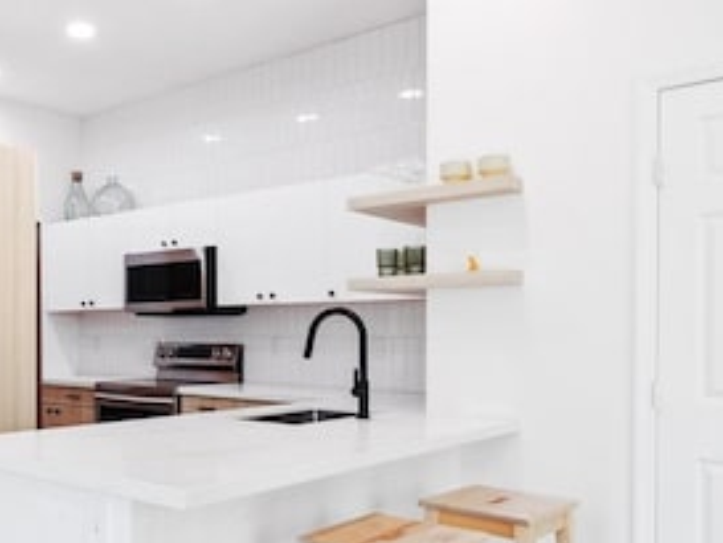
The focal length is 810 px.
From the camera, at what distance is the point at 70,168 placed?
5970mm

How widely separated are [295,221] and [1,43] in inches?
79.1

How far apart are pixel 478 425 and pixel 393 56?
8.31 ft

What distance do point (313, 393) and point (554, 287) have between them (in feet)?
5.84

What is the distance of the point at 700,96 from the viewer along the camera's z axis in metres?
2.81

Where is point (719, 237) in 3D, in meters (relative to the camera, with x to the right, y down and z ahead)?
(1.06, -0.09, 2.76)

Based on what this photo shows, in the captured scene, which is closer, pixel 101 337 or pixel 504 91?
pixel 504 91

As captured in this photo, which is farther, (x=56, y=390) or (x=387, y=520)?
(x=56, y=390)

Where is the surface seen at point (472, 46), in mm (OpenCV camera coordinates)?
(382, -824, 3229)

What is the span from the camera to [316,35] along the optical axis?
4.76m

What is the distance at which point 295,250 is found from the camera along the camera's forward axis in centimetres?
443

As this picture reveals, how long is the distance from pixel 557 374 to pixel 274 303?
1.92 m

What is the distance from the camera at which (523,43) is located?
10.3 feet

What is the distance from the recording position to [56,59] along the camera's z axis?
4.82 metres

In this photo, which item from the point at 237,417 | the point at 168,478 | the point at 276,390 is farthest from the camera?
the point at 276,390

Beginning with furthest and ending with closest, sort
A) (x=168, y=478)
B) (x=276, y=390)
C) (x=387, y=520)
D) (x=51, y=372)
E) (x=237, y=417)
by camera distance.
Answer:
1. (x=51, y=372)
2. (x=276, y=390)
3. (x=237, y=417)
4. (x=387, y=520)
5. (x=168, y=478)

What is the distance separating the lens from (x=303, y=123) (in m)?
4.98

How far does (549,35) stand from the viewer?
308 cm

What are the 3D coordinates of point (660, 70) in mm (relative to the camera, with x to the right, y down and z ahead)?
(916, -625, 2876)

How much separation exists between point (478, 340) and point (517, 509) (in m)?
0.89

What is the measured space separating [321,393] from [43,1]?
2.51 m

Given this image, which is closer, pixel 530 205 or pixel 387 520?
pixel 387 520

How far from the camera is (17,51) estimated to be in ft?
15.2
